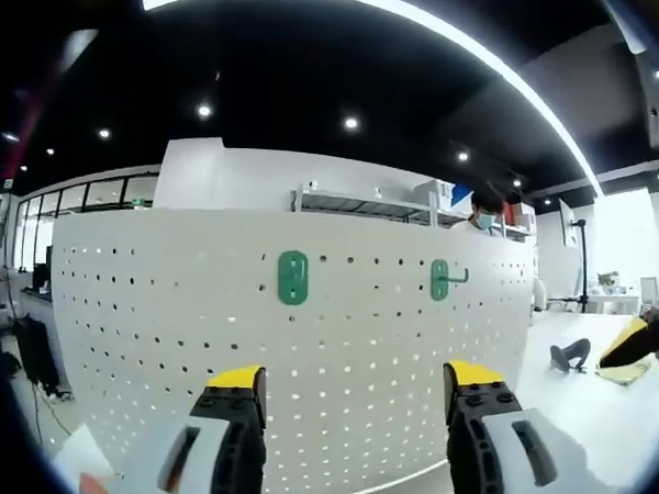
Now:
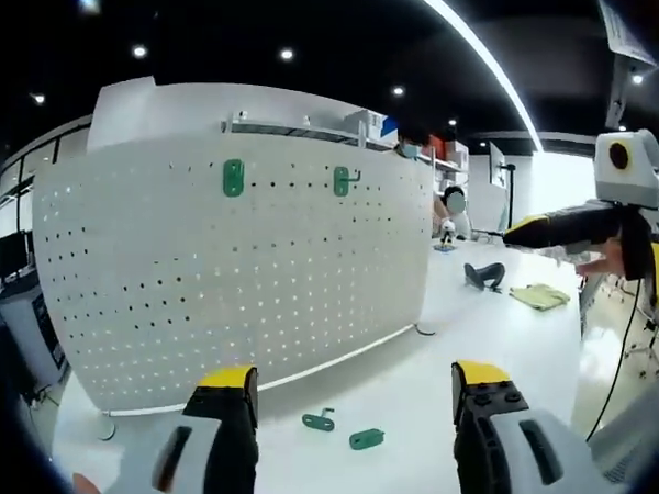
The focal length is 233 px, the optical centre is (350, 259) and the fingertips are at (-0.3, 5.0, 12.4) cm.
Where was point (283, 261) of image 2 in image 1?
[359, 365]
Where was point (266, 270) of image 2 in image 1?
[334, 375]
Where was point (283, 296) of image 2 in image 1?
[355, 406]
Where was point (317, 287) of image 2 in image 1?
[402, 392]
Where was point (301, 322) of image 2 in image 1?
[375, 433]
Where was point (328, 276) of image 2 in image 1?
[417, 378]
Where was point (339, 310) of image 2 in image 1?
[425, 416]
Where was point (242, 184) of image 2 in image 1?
[307, 287]
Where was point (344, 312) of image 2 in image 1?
[430, 417]
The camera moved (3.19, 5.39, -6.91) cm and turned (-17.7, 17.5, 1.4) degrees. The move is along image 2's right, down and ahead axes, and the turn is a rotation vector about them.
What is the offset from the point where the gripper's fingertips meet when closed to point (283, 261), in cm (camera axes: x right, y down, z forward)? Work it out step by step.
Match in image 1: (359, 365)
Lens distortion: too large to triangulate
Depth by eye: about 30.0 cm
Right of the camera: about -8.9 cm
Down from the camera: about 0.4 cm
Offset = (right, down, depth) - fingertips = (-8.9, 0.4, 30.0) - (-0.3, 5.0, 12.4) = (-8.6, -4.6, 17.6) cm
Between the fingers? no
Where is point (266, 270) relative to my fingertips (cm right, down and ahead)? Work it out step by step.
Match in image 1: (334, 375)
Lens distortion: too large to triangulate
Depth by eye: about 28.7 cm
Right of the camera: about -10.9 cm
Down from the camera: about 1.5 cm
Offset = (right, down, depth) - fingertips = (-10.9, 1.5, 28.7) - (-0.3, 5.0, 12.4) = (-10.6, -3.5, 16.3) cm
Between the fingers? no
